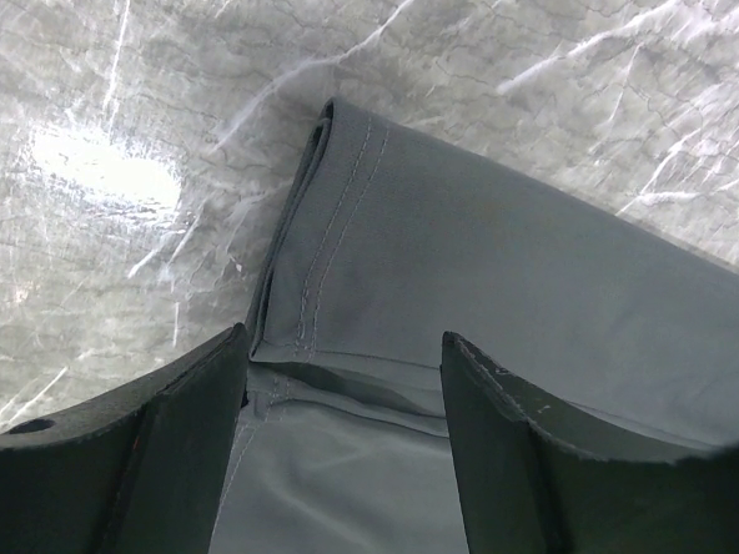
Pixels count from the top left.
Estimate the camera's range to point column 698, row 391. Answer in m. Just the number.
0.274
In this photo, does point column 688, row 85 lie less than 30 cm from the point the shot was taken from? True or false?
True.
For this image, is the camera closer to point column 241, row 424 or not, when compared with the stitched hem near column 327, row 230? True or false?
False.
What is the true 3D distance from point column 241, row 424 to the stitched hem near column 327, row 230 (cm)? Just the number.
9.8
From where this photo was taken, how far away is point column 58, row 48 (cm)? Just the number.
14.3
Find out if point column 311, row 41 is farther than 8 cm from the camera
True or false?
True.
